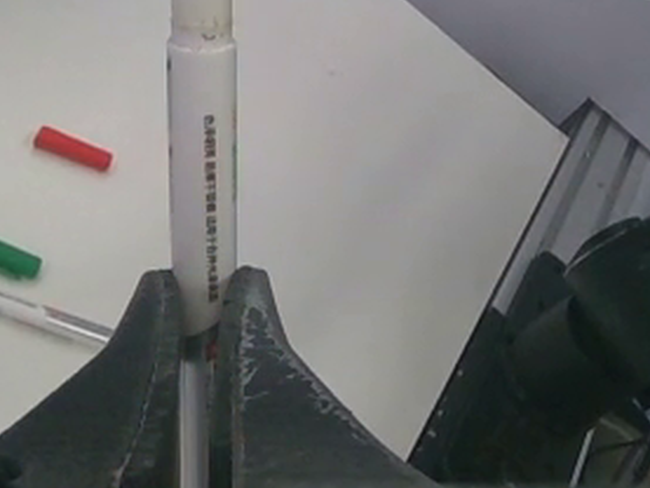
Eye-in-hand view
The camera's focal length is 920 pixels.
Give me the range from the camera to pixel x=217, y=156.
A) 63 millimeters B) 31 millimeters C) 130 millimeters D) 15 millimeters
C)

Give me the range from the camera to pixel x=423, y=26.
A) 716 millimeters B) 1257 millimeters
A)

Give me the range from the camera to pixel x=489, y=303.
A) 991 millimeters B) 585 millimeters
B)

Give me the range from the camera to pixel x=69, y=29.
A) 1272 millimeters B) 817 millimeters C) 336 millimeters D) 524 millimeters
D)

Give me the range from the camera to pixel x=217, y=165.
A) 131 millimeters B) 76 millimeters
A)

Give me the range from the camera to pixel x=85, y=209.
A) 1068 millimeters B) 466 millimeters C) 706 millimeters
B)

